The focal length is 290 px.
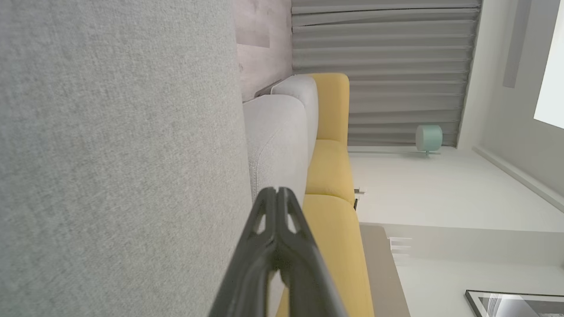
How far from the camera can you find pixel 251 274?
66mm

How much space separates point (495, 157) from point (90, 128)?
150.34 inches

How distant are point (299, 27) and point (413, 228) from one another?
102.11 inches

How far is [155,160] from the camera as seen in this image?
0.17m

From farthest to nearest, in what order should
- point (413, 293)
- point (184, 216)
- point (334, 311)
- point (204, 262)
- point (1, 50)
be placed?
point (413, 293) > point (204, 262) > point (184, 216) > point (1, 50) > point (334, 311)

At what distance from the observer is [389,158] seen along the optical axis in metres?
3.29

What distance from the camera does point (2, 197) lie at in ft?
0.30

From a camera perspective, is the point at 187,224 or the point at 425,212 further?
the point at 425,212

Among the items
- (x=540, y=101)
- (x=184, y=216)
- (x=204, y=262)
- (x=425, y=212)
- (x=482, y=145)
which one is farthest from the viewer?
(x=482, y=145)

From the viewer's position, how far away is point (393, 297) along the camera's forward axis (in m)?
1.38

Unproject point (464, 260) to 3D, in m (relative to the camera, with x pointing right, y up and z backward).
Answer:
(1.301, -0.728, -2.018)

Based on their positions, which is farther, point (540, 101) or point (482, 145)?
point (482, 145)

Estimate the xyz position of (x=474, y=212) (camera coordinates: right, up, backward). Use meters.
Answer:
(1.437, -0.403, -2.139)

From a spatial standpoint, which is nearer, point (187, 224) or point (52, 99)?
point (52, 99)

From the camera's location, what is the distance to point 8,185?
93 millimetres

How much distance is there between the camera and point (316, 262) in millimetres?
71

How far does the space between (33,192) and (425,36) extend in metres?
3.88

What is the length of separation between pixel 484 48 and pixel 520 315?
2801 mm

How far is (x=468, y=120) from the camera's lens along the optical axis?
11.378ft

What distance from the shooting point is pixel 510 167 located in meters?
2.87

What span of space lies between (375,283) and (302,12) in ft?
9.98

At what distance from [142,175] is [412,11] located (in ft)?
12.47

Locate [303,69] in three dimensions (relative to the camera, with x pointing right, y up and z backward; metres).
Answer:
(0.257, 1.089, -3.603)
